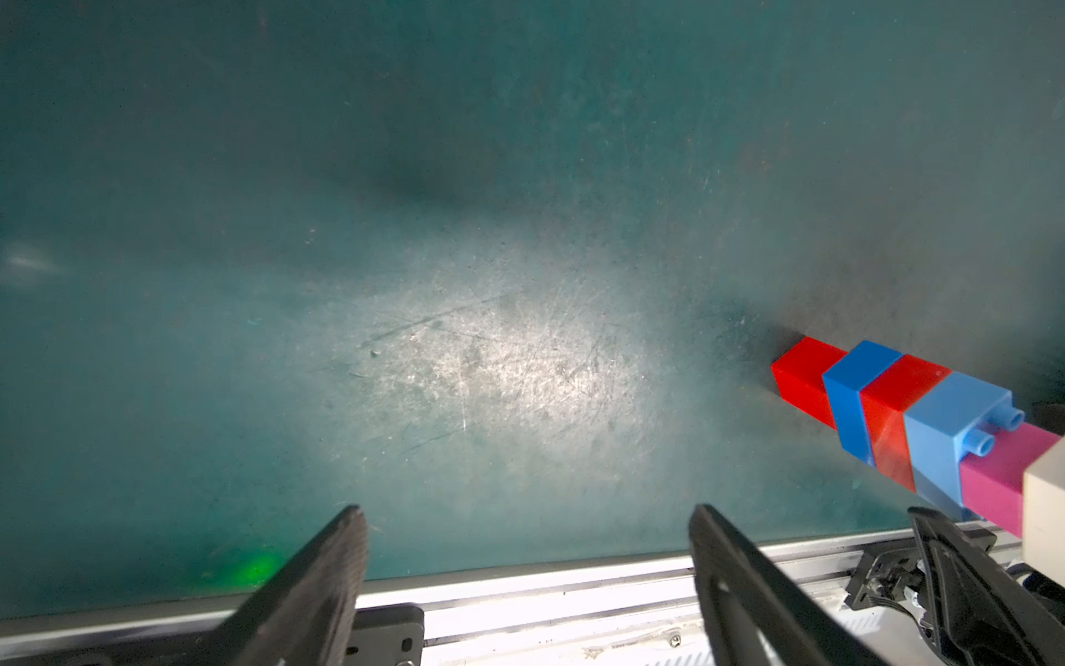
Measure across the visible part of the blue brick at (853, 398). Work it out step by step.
Real span ≈ 5.8 cm
Opposite edges: (842, 446), (868, 341)
Span in pixels = sqrt((868 - 842)^2 + (446 - 341)^2) = 108 px
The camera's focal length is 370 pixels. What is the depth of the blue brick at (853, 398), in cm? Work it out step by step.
Depth = focal length * real span / span in pixels = 370 * 5.8 / 108 = 19.9 cm
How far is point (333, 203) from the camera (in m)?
0.15
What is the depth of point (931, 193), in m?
0.23
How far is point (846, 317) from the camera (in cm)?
24.7
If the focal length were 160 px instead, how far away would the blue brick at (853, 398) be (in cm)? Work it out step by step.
Depth = focal length * real span / span in pixels = 160 * 5.8 / 108 = 8.6 cm
